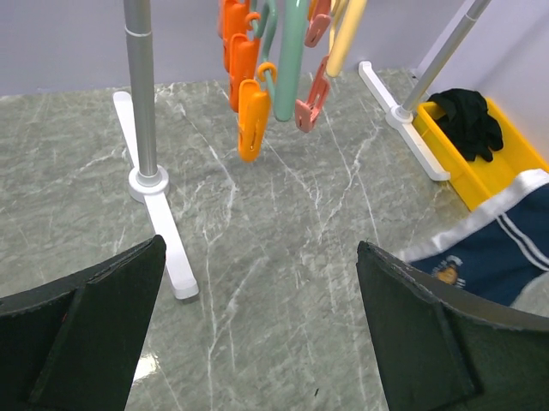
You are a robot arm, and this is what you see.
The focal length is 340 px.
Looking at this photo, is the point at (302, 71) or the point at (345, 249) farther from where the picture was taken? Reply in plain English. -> The point at (302, 71).
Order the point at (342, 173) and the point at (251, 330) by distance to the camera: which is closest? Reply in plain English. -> The point at (251, 330).
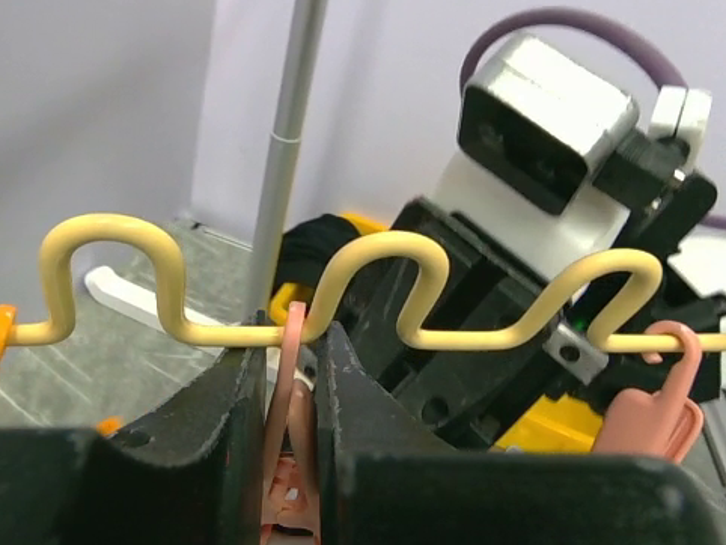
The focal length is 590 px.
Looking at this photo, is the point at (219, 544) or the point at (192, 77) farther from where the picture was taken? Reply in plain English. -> The point at (192, 77).
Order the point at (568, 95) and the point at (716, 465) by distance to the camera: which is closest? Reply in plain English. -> The point at (568, 95).
